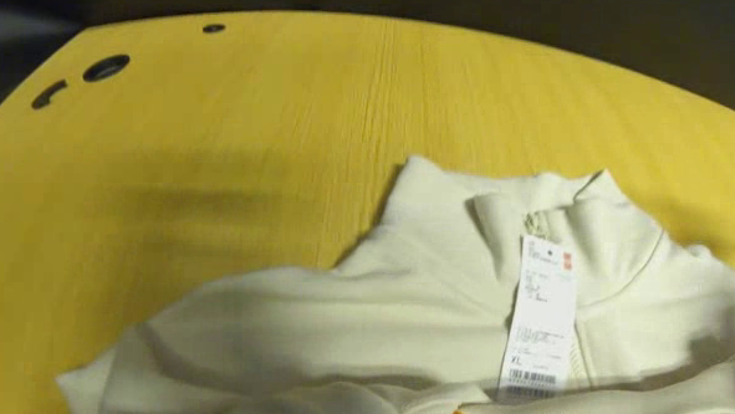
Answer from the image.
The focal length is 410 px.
Point column 420, row 165 sits 25.4 cm from the camera.
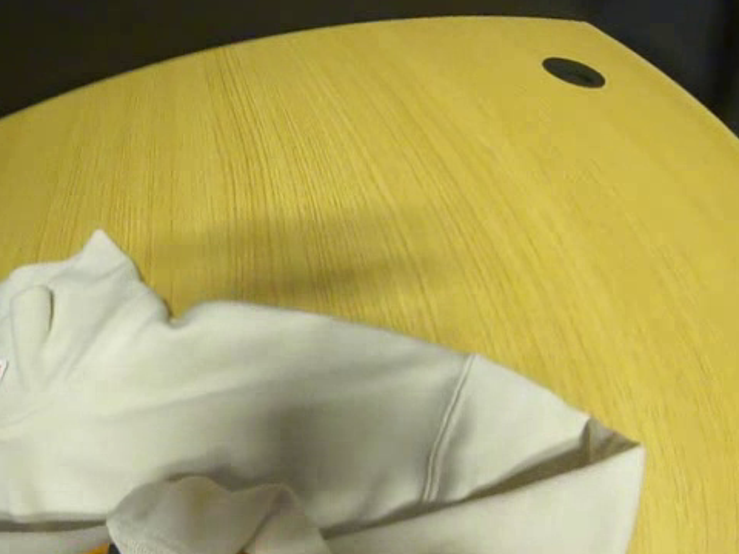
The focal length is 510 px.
Point column 107, row 462 sits 17.5 cm from the camera.
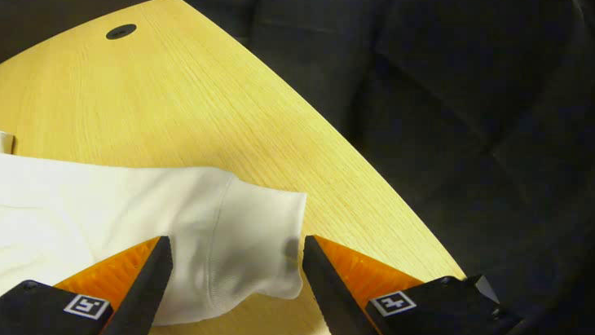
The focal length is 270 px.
Point column 37, row 151 sits 16.3 cm from the camera.
